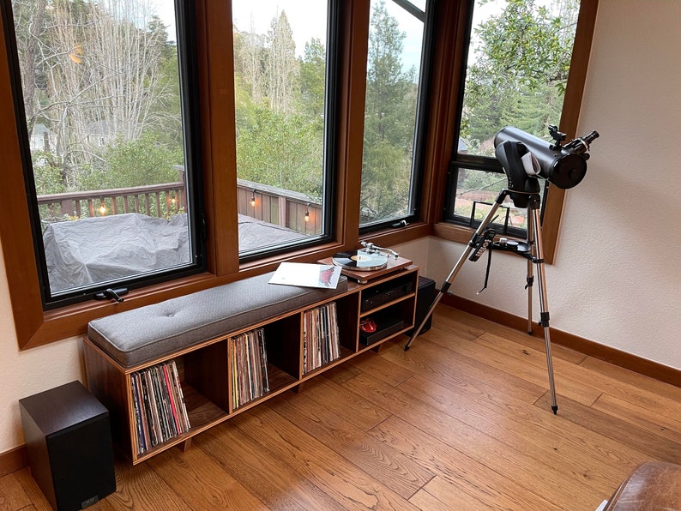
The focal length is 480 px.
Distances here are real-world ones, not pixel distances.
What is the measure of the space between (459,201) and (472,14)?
1161 millimetres

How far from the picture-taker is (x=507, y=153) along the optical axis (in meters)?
2.22

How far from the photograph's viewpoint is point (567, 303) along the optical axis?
2.81 meters

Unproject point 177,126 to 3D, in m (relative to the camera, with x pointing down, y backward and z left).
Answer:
(-0.54, -2.02, 0.68)

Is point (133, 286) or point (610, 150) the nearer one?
point (133, 286)

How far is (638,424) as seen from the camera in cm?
216

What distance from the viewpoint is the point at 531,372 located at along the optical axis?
2.55 m

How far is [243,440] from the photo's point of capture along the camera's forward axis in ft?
6.47

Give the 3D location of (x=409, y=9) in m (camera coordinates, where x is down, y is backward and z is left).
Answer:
(-1.46, -2.85, -0.41)

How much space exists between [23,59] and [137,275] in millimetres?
866

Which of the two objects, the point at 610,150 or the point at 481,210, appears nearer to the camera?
the point at 610,150

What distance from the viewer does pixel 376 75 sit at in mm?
2775

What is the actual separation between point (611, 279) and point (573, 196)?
497mm

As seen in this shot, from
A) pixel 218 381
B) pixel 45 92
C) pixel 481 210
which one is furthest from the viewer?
pixel 481 210

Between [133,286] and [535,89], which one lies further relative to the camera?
[535,89]

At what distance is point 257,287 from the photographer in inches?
82.7

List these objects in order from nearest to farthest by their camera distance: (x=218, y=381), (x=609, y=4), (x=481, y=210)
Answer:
(x=218, y=381) → (x=609, y=4) → (x=481, y=210)

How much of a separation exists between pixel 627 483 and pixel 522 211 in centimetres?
212

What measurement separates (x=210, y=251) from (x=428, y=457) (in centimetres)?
127

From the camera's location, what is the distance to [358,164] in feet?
8.84

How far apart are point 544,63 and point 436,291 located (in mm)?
1563

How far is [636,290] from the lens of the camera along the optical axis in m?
2.53

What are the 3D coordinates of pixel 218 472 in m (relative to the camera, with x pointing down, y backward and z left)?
(0.81, -1.79, 0.46)
